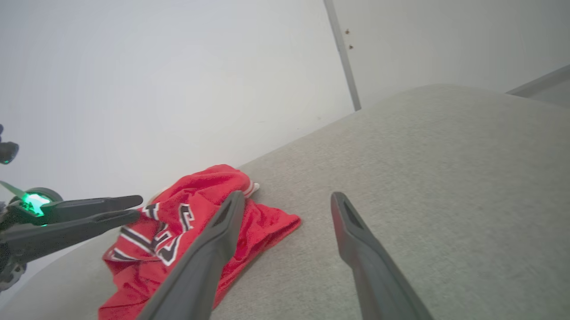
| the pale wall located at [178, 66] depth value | 50.6 cm. |
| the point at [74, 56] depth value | 46.1 cm. |
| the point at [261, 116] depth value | 58.9 cm. |
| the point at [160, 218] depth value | 19.2 cm. |
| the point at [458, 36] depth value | 60.4 cm. |
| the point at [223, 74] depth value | 52.6 cm. |
